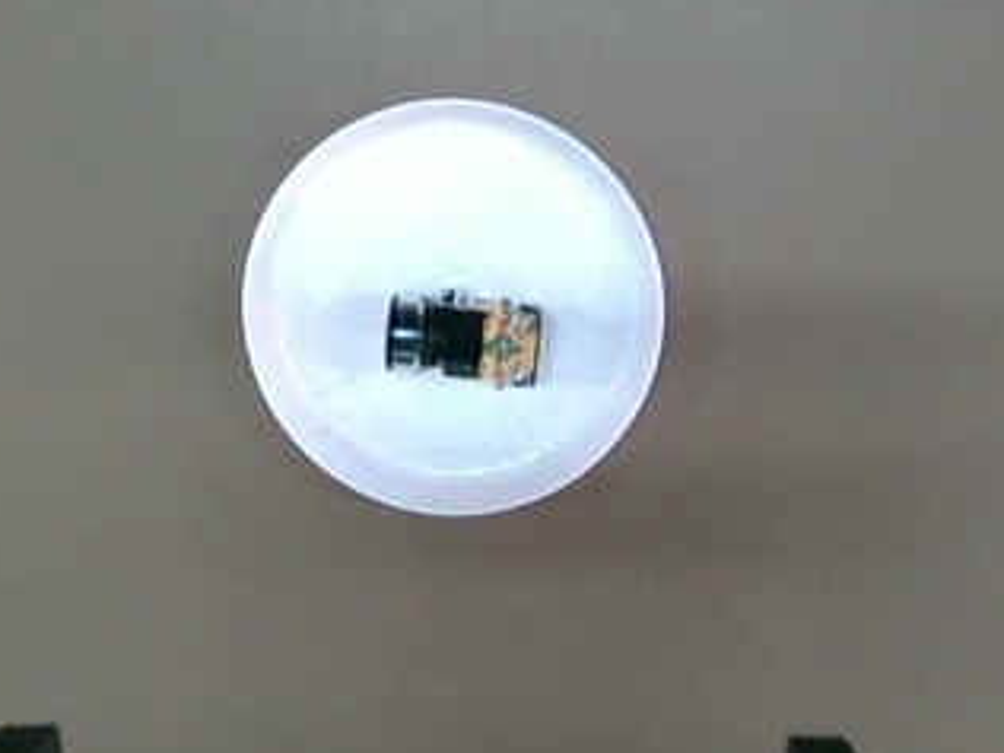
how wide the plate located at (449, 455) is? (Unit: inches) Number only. 7.4
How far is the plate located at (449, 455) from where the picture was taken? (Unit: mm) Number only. 563
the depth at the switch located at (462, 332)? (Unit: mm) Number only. 526
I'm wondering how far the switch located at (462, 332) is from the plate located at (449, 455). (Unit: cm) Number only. 6.8
